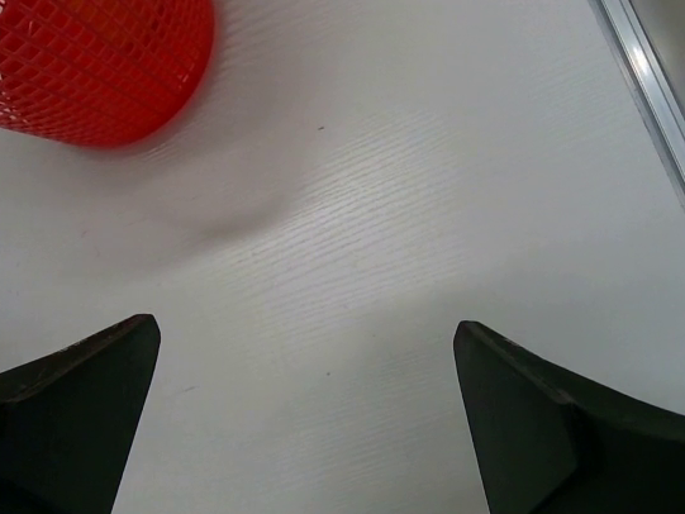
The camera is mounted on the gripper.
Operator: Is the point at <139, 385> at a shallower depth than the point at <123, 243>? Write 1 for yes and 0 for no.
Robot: 1
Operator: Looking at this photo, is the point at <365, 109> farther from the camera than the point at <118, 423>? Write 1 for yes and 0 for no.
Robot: 1
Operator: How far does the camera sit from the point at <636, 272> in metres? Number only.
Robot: 0.309
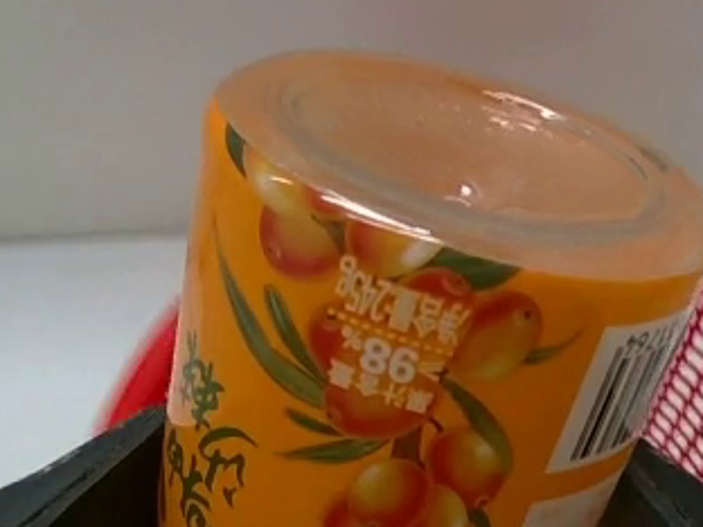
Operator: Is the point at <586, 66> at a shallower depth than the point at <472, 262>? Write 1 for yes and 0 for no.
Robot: 0
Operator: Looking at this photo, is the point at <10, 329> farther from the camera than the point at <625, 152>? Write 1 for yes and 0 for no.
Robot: 1
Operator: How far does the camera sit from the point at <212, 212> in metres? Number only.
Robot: 0.105
